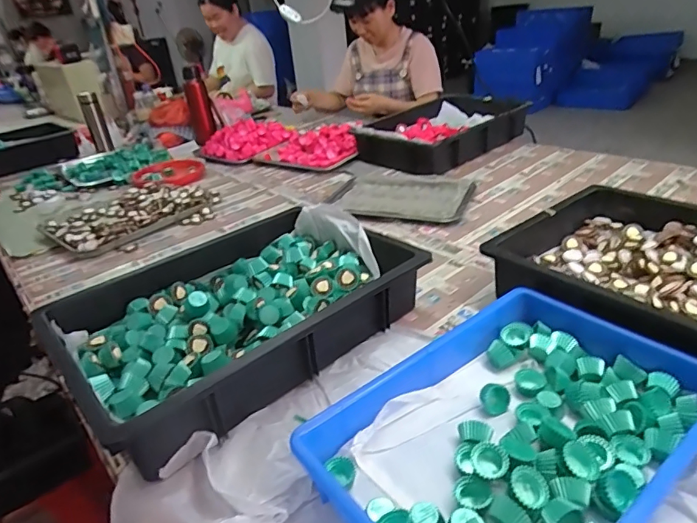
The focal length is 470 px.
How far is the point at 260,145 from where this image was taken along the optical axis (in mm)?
1470

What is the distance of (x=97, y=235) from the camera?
1016mm

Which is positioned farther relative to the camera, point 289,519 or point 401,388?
point 401,388

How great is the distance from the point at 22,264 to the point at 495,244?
971 millimetres

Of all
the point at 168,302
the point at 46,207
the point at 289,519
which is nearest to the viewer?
the point at 289,519

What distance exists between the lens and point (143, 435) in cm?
43.6

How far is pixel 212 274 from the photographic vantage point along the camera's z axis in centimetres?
75.7

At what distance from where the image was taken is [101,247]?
989 millimetres

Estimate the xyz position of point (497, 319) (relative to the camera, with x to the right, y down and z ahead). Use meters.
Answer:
(0.185, 0.072, 0.582)

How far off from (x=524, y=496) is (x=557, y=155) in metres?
0.962

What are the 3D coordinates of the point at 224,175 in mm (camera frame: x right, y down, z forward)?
(-377, -261, 1423)

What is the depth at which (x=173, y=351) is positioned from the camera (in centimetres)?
56.3

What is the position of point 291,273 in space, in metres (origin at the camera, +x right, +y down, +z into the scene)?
(-0.085, 0.018, 0.699)

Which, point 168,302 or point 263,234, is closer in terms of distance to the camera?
point 168,302

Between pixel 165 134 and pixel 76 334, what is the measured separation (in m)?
1.398

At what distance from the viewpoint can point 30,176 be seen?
1614mm

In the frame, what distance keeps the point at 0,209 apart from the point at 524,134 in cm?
153.4

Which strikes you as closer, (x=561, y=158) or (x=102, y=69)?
(x=561, y=158)

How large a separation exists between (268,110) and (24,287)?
4.383 ft

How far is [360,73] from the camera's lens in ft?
5.763

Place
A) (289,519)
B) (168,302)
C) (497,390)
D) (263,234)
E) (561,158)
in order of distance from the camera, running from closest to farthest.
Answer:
1. (289,519)
2. (497,390)
3. (168,302)
4. (263,234)
5. (561,158)

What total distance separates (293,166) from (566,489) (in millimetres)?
1090

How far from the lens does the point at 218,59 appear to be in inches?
104.93
